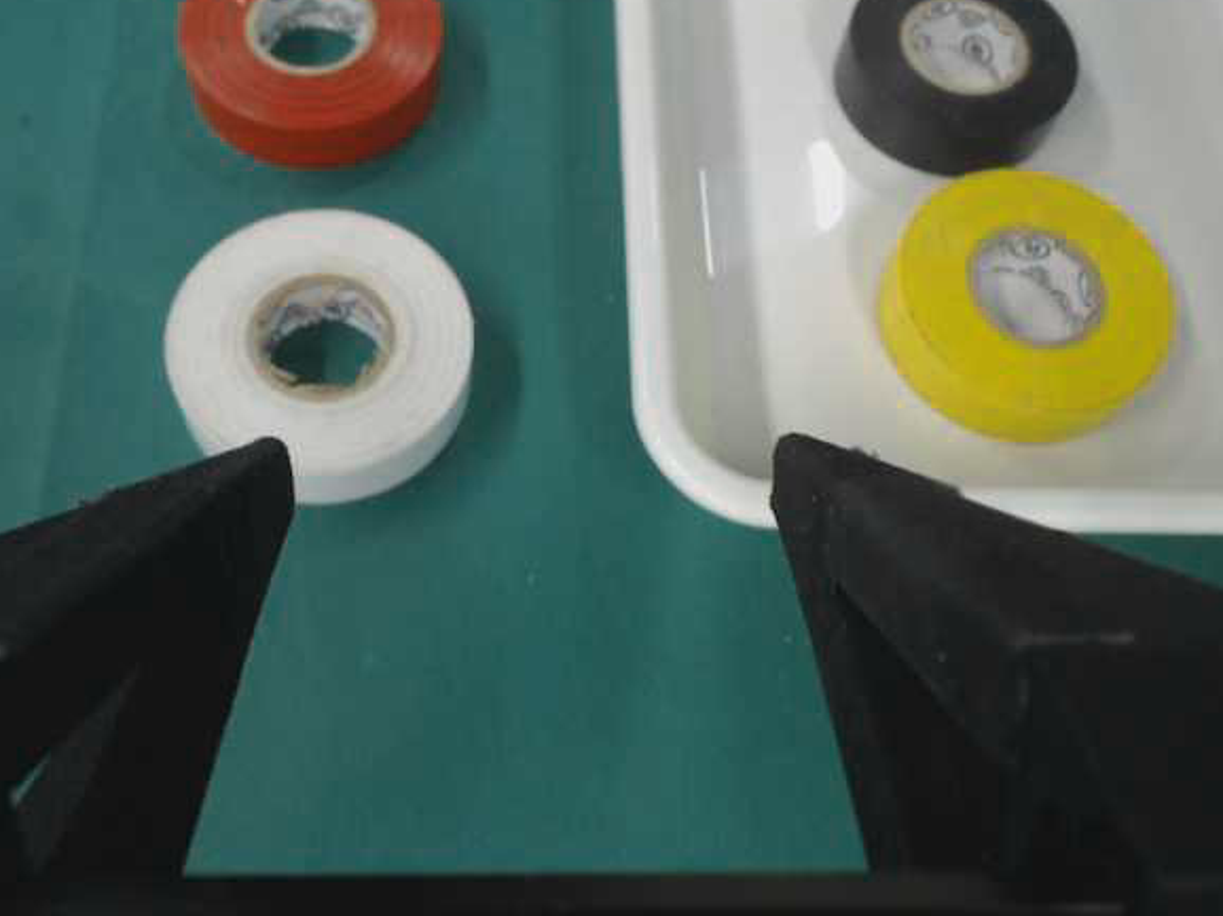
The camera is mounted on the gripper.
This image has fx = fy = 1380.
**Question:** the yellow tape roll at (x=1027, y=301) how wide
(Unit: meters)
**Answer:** Approximately 0.073 m.

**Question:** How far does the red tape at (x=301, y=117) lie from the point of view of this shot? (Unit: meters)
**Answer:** Approximately 0.369 m.

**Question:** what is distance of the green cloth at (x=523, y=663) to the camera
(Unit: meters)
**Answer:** Approximately 0.324 m.

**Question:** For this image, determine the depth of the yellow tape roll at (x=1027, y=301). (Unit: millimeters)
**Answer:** Approximately 369 mm.

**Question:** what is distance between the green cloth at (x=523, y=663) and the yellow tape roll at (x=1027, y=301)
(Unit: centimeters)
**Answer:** Approximately 16.8 cm.

